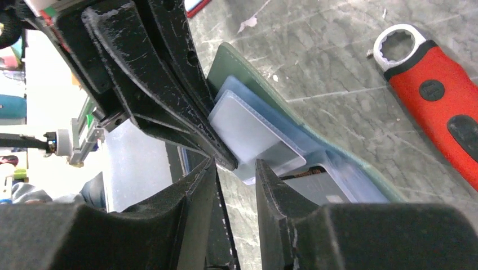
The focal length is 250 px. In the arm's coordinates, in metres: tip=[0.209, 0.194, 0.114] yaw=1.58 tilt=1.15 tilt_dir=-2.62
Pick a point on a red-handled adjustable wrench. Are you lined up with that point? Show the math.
Red-handled adjustable wrench: at (433, 86)
Spot straight below the gripper: (322, 158)
Offset right in the picture ≈ 0.084 m
Offset up in the picture ≈ 0.047 m
Picture right, in the arm's axes = (cos(yaw), sin(yaw)) = (cos(1.58), sin(1.58)) = (-0.009, 1.000)
Picture up, in the arm's axes = (-sin(yaw), cos(yaw)) = (-1.000, -0.009)
Move = offset right × picture right + offset up × picture up = 0.084 × (-0.009, 1.000) + 0.047 × (-1.000, -0.009) = (-0.048, 0.084) m
New position = tip + move = (0.209, 0.194) + (-0.048, 0.084) = (0.161, 0.278) m
Distance to move = √((-0.048)² + 0.084²) = 0.097 m
Lined up (within 0.02 m)? 0.097 ≥ 0.02, so no
